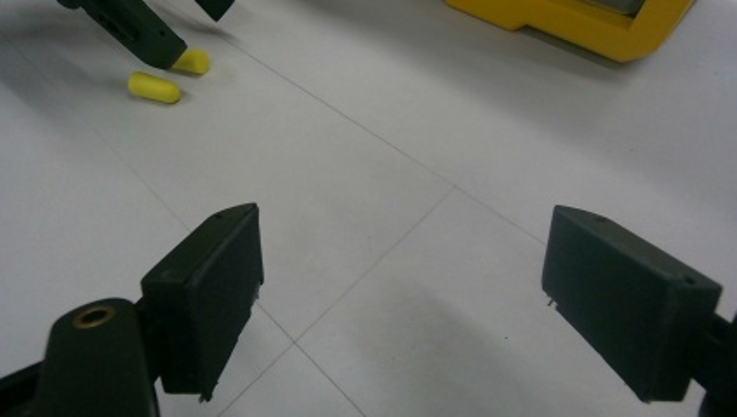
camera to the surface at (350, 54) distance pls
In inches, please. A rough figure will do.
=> 9 inches
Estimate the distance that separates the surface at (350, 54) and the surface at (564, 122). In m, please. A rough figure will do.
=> 0.13 metres
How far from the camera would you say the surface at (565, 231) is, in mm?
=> 90 millimetres
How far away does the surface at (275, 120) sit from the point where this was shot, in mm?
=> 193 millimetres
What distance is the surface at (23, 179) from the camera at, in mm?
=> 169 millimetres
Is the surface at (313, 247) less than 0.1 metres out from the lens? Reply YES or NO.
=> NO
